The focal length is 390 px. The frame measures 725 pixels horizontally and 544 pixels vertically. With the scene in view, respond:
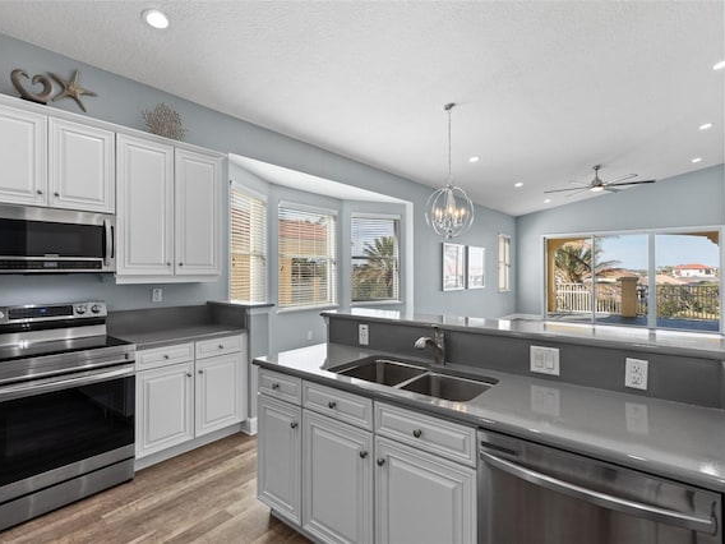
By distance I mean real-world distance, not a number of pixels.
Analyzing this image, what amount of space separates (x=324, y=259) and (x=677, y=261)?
7165mm

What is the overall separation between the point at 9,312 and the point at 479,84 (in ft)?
12.3

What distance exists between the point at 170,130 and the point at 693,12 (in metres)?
3.80

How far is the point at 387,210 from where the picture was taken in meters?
6.33

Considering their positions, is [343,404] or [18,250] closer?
[343,404]

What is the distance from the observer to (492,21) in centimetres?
242

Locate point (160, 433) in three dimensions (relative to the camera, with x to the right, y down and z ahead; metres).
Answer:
(-1.43, 1.14, 2.73)

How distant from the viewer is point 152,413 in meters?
2.69

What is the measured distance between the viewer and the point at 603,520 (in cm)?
111

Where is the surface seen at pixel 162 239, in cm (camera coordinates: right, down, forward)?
(-152, -25, 293)

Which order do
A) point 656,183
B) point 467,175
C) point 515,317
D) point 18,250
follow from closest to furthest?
point 18,250 → point 467,175 → point 656,183 → point 515,317

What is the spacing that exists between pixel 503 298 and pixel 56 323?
9007 millimetres

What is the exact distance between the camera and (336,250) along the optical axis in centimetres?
590

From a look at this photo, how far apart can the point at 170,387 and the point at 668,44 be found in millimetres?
4454

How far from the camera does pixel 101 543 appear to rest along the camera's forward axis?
6.48 feet

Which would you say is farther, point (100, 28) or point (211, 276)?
point (211, 276)

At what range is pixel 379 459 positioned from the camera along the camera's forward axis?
5.19 ft

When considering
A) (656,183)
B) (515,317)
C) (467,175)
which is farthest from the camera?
(515,317)

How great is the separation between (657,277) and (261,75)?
861 centimetres

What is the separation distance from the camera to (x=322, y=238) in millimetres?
5722

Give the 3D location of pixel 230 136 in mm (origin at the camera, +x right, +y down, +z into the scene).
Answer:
(-1264, -1299, 3690)

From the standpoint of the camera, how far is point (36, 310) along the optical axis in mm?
2465

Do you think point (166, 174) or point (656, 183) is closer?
point (166, 174)
